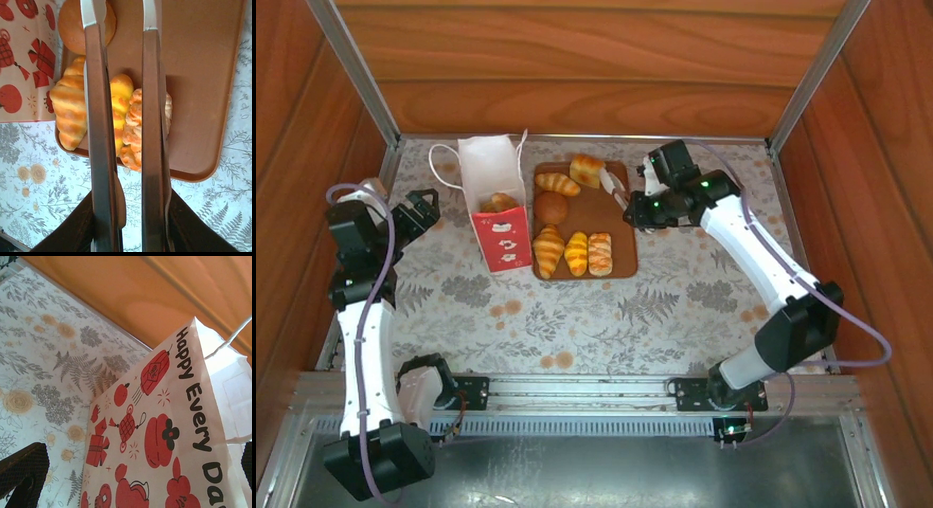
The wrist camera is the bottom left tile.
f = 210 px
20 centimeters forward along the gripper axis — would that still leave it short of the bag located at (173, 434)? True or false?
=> false
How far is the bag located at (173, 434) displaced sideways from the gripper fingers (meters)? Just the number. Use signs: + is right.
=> 0.03
